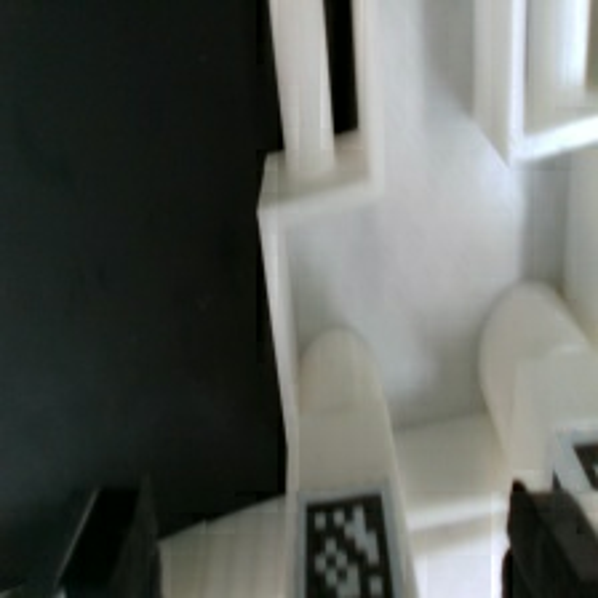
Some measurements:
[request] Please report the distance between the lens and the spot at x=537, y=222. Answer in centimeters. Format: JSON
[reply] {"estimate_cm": 14.5}
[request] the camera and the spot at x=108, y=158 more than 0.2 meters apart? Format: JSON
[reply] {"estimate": false}
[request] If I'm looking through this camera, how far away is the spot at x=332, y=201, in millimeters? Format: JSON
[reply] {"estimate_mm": 119}
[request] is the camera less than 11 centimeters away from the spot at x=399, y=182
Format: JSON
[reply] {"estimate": false}
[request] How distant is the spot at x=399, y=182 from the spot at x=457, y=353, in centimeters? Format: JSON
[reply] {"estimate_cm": 4.6}
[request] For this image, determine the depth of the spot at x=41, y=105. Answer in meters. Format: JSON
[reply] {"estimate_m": 0.138}
